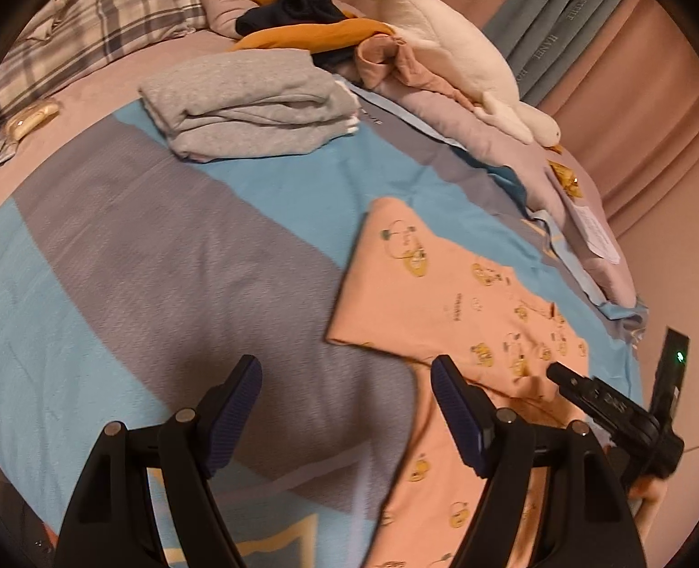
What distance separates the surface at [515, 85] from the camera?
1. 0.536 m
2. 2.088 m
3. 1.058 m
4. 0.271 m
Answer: 1
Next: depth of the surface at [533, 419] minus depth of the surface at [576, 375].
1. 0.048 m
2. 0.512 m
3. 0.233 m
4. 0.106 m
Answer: 1
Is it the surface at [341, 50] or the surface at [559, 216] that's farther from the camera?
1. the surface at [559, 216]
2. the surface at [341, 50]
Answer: 1
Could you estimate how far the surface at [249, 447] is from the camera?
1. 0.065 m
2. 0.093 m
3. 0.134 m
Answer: 3
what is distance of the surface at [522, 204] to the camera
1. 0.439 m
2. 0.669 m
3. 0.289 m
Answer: 1
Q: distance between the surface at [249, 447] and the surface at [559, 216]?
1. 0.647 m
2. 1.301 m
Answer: 1
